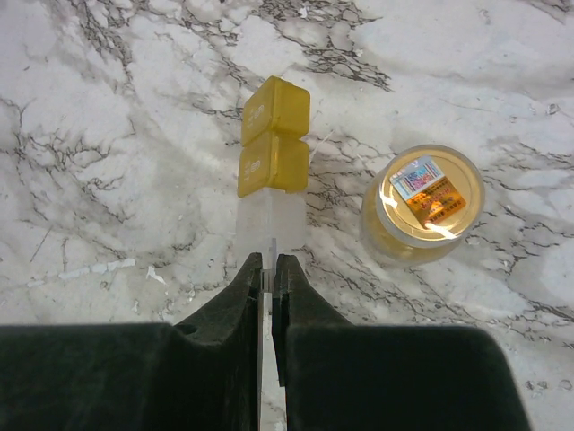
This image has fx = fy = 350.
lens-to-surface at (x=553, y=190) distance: 8 in
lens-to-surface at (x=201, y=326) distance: 3 in
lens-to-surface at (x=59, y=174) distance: 11 in
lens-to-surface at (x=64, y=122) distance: 11 in
